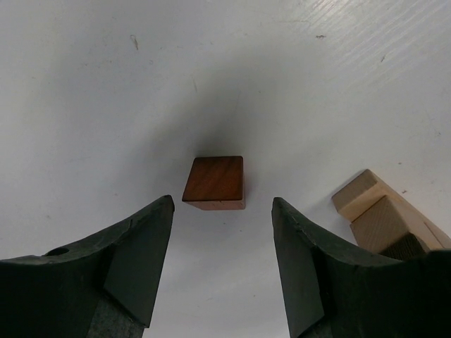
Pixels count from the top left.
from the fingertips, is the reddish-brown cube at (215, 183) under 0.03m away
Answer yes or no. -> Yes.
